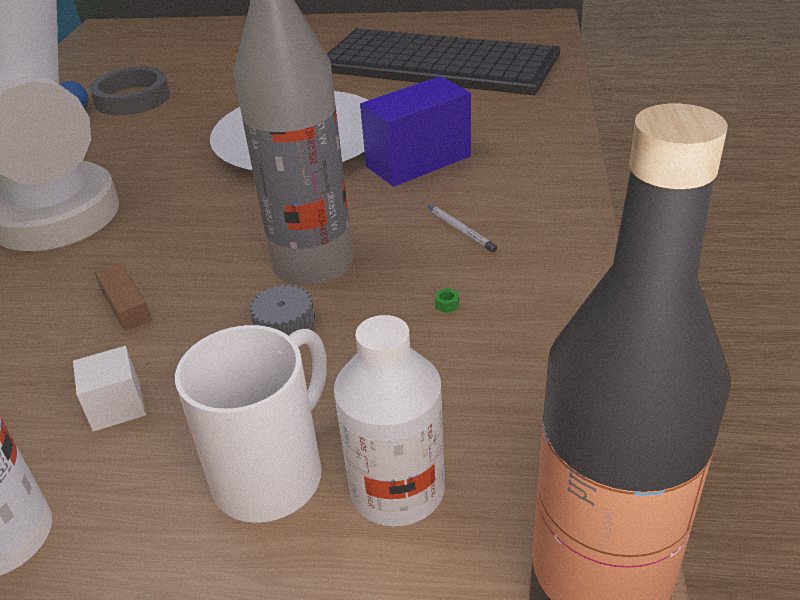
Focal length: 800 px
Quick one: depth of the pen at <464, 229>? Use centimetres. Reply in plain English.

From the lens, the pen at <464, 229> is about 75.2 cm away.

Quick one: depth of the surface at <315, 60>? Use centimetres. Reply in plain English.

From the lens, the surface at <315, 60> is about 60.3 cm away.

Quick one: depth of the surface at <278, 237>? Use centimetres. Reply in plain English.

From the lens, the surface at <278, 237> is about 68.5 cm away.

